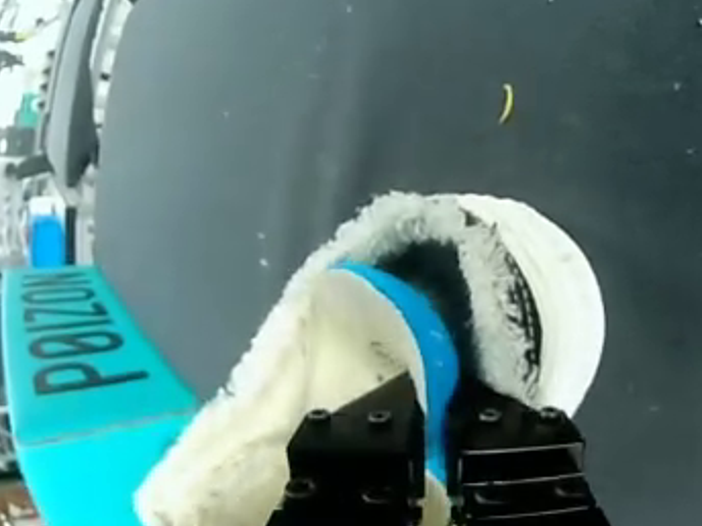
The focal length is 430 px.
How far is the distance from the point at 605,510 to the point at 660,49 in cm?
14.7

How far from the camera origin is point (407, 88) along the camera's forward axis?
5.94 inches

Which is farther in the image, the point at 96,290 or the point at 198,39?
the point at 96,290

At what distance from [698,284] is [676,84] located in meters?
0.06

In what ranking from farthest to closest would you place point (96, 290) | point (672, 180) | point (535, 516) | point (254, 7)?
point (96, 290)
point (254, 7)
point (672, 180)
point (535, 516)

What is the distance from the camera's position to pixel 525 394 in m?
0.09

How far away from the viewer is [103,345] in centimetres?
35.3

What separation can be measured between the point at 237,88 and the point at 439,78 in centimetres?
14.8

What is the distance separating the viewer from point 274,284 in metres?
0.22

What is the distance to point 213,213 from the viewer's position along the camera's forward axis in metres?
0.26

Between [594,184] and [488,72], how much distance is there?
2.04 inches

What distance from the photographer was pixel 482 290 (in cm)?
8.4

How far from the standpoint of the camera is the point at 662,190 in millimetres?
92

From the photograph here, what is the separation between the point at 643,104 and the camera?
93 millimetres

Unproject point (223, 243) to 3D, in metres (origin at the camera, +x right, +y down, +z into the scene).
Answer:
(-0.078, -0.010, 0.256)

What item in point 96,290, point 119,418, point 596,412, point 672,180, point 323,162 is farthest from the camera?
point 96,290

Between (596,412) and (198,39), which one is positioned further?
(198,39)

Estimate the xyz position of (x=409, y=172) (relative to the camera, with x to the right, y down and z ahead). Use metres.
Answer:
(0.021, -0.033, 0.153)

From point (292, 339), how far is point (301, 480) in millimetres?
50

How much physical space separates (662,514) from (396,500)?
100mm

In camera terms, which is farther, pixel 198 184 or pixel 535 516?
pixel 198 184

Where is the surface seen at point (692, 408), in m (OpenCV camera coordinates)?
(0.093, 0.045, 0.089)

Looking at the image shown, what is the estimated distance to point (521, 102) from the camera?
0.392ft
